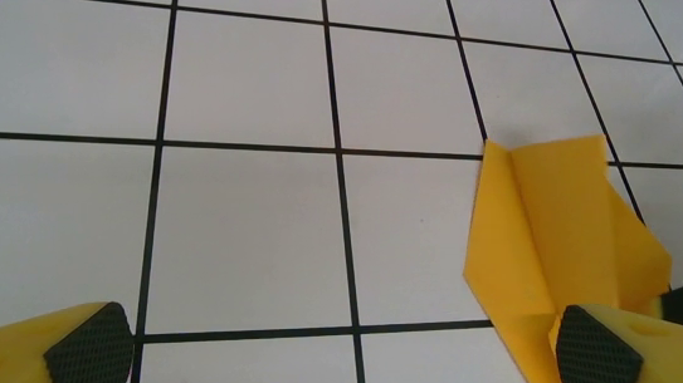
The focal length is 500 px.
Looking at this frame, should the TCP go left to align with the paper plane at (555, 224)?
No
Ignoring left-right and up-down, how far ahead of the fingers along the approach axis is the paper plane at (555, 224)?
The gripper's remaining advance to be level with the paper plane at (555, 224) is 16.2 cm.
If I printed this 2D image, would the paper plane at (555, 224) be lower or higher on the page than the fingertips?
The paper plane at (555, 224) is higher in the 2D image.
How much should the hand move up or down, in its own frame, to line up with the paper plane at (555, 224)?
The TCP, moving up or down in the end effector's frame to center on the paper plane at (555, 224), needs to go 9.1 cm down.
